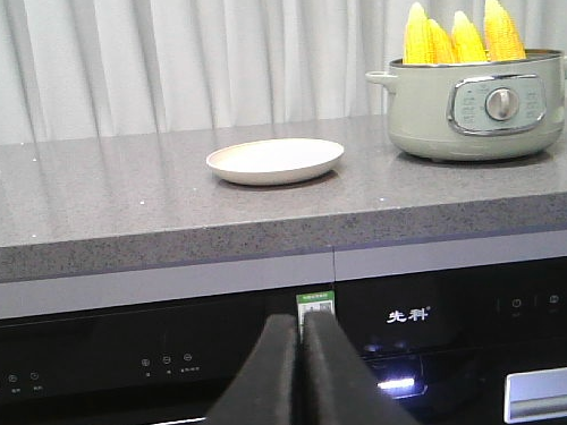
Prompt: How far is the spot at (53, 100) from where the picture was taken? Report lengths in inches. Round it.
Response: 46

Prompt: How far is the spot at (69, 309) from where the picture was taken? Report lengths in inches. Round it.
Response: 25

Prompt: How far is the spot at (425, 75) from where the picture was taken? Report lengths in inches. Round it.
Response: 29

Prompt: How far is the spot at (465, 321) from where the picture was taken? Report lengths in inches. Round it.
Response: 27

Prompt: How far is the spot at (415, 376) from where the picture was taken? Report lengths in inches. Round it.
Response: 28

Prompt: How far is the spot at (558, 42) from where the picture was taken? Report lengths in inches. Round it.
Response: 48

